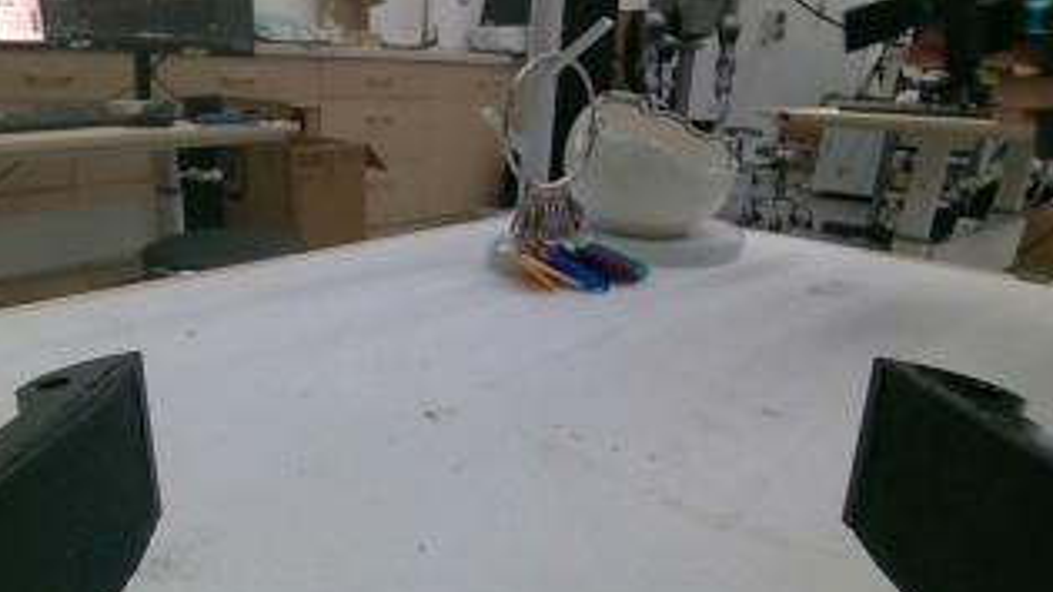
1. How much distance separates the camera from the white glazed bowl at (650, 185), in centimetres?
approx. 54.2cm
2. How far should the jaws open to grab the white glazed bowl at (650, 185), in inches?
approx. 4.2in
